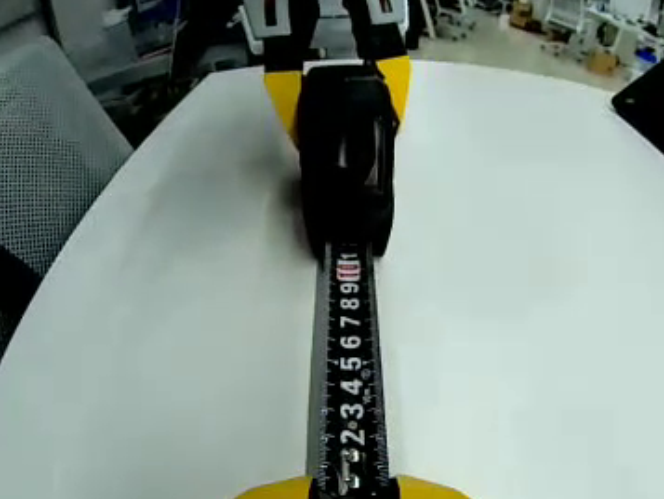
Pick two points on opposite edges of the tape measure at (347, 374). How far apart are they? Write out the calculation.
Actual size ≈ 2.5 cm
Edge pixels: (314, 375), (381, 373)
Size in pixels = √((381 − 314)² + (375 − 373)²) = 67 px
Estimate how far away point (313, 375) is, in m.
0.163
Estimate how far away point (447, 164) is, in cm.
28.0
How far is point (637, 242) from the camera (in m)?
0.214
